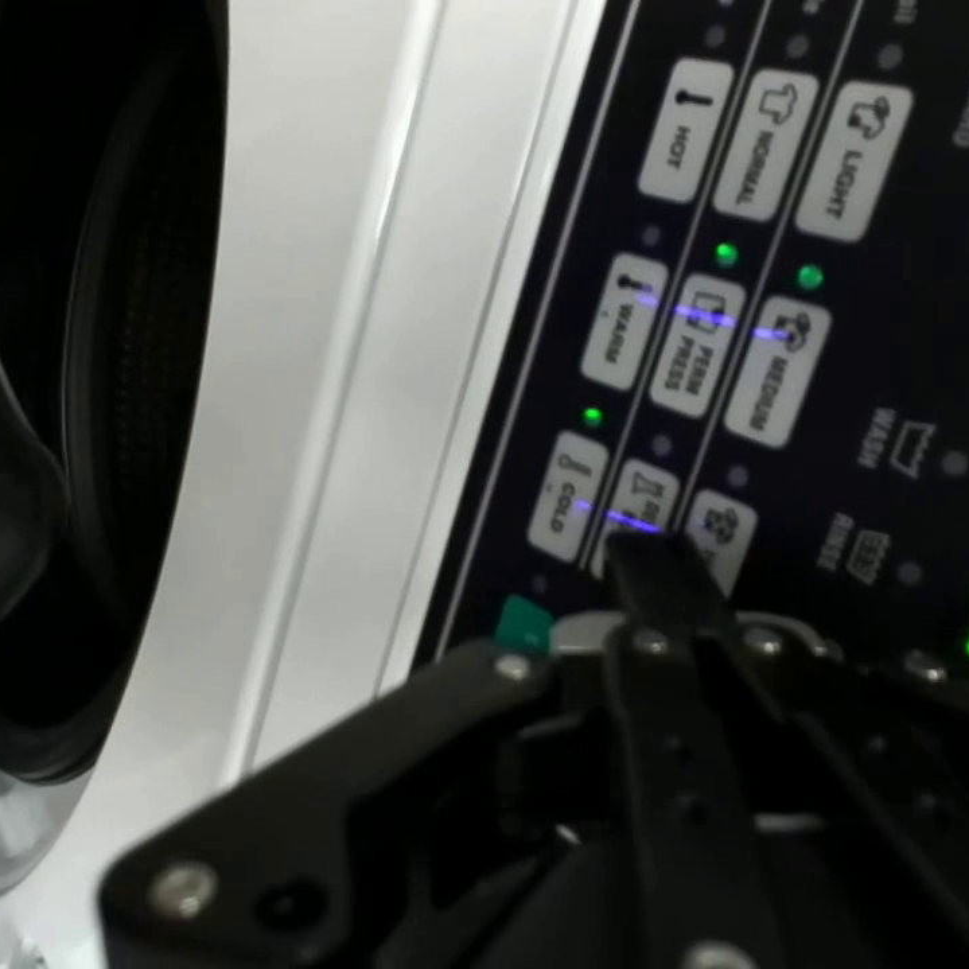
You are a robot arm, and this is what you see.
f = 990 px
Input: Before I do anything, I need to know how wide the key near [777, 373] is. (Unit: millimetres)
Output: I'd put it at 11 mm.
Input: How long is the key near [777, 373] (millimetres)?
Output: About 24 mm, I think.
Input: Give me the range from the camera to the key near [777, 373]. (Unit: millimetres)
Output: That's 162 mm.
